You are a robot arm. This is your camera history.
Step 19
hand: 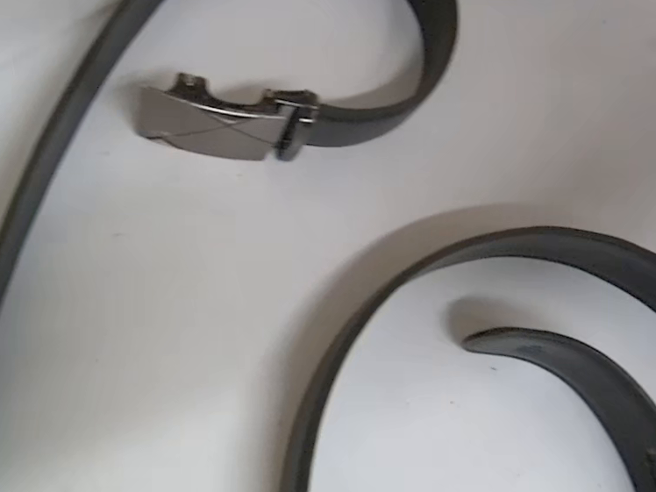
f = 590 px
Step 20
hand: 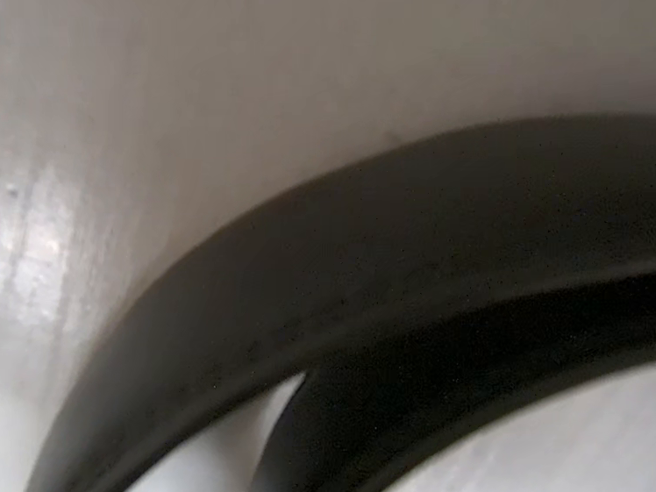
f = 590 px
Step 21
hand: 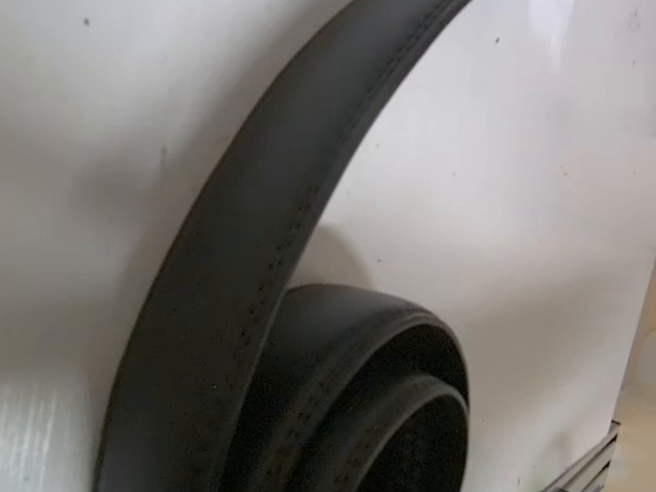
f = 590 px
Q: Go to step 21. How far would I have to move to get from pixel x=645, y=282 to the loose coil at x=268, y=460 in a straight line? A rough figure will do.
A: 57 cm.
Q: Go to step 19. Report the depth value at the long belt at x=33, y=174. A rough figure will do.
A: 23 cm.
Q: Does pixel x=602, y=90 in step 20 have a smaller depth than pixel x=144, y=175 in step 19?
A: Yes.
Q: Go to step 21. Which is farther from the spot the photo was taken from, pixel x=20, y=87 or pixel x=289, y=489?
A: Pixel x=289, y=489.
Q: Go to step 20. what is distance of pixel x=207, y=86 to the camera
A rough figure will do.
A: 7 cm.
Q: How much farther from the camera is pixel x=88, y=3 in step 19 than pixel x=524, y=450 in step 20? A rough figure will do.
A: 18 cm.
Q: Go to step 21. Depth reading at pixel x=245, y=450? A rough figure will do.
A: 12 cm.
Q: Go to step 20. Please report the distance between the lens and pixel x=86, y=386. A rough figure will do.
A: 8 cm.
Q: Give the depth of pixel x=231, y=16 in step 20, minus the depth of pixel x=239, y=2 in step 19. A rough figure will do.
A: -27 cm.
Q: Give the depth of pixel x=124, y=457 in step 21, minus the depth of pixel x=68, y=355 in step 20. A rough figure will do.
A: 3 cm.
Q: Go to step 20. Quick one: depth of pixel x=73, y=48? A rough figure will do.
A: 7 cm.
